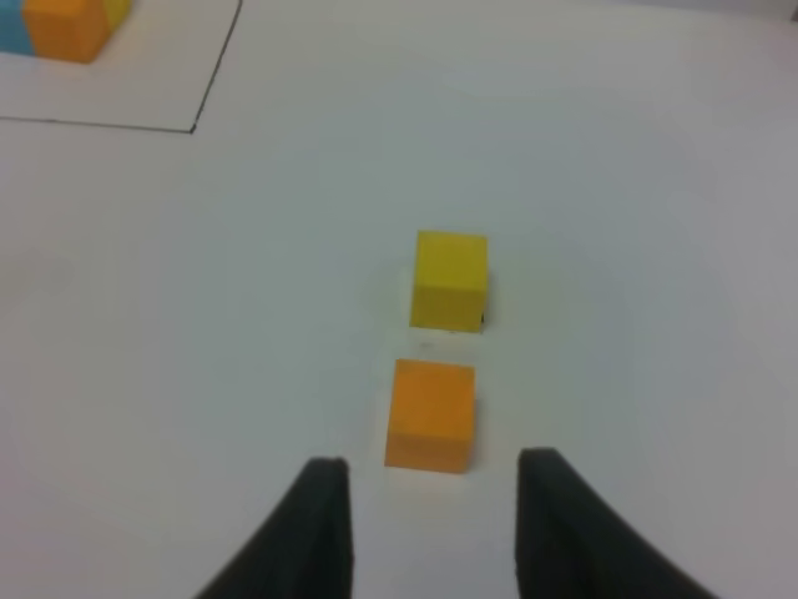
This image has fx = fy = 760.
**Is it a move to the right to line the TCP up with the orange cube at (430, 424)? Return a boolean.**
true

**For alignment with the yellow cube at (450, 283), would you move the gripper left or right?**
right

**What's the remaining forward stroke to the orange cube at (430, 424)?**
0.20 m

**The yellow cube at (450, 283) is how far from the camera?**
0.40 m

